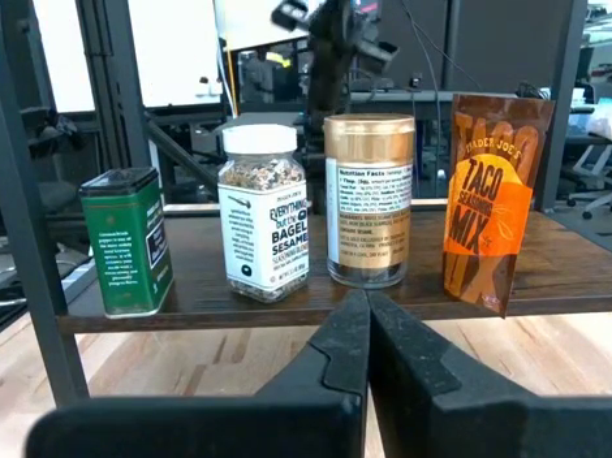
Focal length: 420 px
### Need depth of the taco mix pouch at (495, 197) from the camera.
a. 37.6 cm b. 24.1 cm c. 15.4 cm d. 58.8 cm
b

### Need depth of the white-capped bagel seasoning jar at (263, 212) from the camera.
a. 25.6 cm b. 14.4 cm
a

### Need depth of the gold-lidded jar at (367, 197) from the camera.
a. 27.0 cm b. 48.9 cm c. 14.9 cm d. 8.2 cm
a

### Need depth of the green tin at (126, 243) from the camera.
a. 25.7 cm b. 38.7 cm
a

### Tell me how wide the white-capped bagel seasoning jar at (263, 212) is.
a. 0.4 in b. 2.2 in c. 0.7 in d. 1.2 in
b

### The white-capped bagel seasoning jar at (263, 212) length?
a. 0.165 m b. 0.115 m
b

